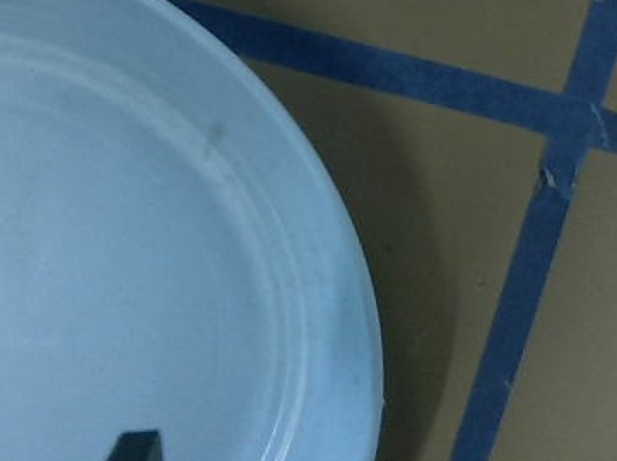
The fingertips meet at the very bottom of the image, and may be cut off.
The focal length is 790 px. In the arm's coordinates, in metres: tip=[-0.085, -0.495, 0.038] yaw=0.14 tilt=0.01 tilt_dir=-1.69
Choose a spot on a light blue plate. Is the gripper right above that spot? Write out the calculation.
Light blue plate: pixel (70, 234)
Spot straight below the gripper: (389, 366)
Error right in the image ~ -0.076 m
Error up in the image ~ 0.037 m
Image right, in the arm's axes = (cos(yaw), sin(yaw)) = (cos(0.14), sin(0.14)) = (0.990, 0.140)
Image up, in the arm's axes = (-sin(yaw), cos(yaw)) = (-0.140, 0.990)
Move = error right * image right + error up * image up = -0.076 * (0.990, 0.140) + 0.037 * (-0.140, 0.990) = (-0.080, 0.026) m
New position = tip + move = (-0.085, -0.495) + (-0.080, 0.026) = (-0.165, -0.469) m
Length of the move = sqrt((-0.080)**2 + 0.026**2) = 0.084 m
Lined up (within 0.02 m)? 0.084 >= 0.02, so no
